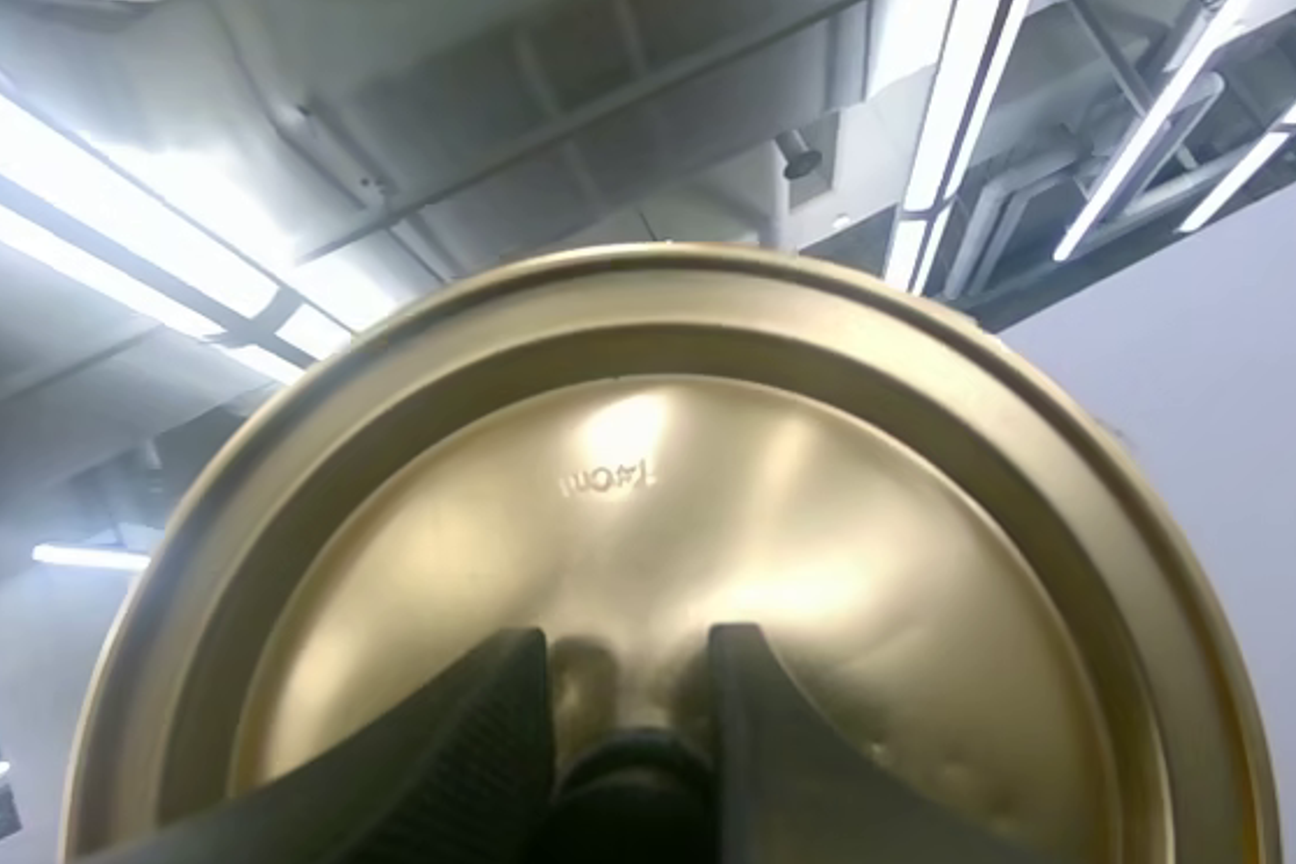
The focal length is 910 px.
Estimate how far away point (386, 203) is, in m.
2.07
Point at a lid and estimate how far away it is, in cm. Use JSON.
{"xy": [621, 451], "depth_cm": 14.0}
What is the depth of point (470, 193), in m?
2.16
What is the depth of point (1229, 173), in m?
3.78
